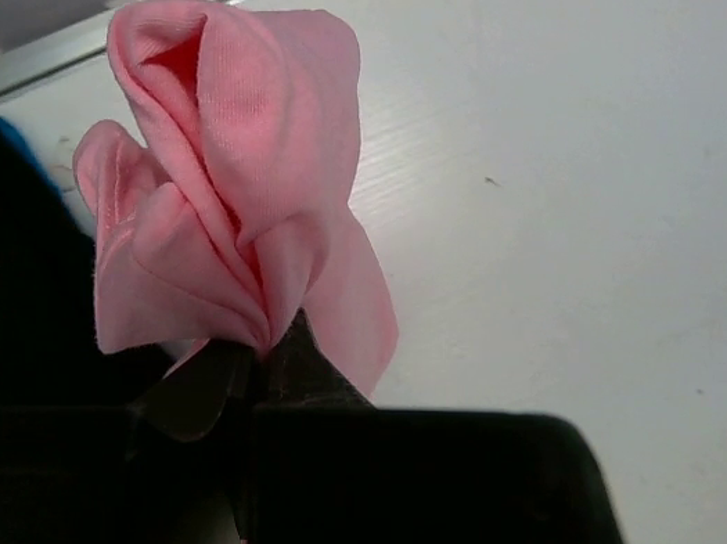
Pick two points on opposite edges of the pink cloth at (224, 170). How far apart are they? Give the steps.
Physical span ~ 6.8 cm
Edges: (201, 1), (248, 345)
Span in the image = sqrt((248 - 201)**2 + (345 - 1)**2) = 347 px
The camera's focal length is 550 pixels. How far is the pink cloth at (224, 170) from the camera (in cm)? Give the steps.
Distance = focal length * physical span / span in the image = 550 * 6.8 / 347 = 10.8 cm
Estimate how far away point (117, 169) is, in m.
0.118
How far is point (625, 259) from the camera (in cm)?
35.5
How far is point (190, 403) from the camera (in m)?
0.081
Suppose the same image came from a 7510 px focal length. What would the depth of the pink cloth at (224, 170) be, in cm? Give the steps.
Distance = focal length * physical span / span in the image = 7510 * 6.8 / 347 = 147.2 cm
